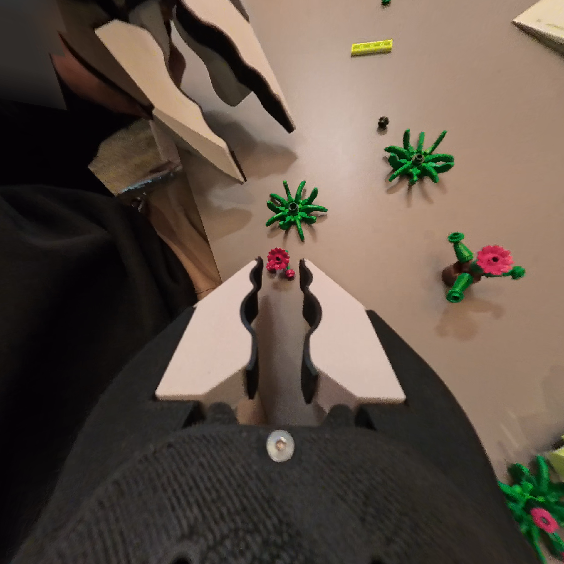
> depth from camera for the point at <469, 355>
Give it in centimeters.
14.1
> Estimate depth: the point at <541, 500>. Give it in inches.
4.6
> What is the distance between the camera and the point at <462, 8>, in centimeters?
18.9
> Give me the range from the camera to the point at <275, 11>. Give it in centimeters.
22.8
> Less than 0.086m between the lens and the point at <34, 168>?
No.
